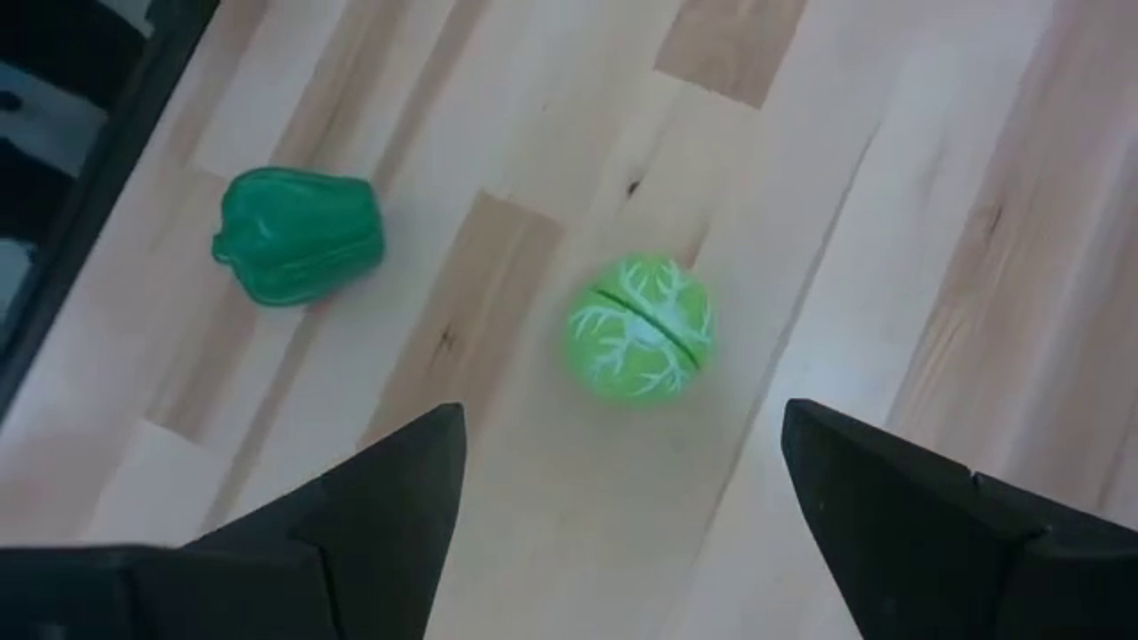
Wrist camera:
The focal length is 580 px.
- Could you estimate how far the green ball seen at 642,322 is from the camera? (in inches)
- Somewhere near 7.0 inches.
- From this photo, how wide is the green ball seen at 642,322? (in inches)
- Looks like 1.7 inches.
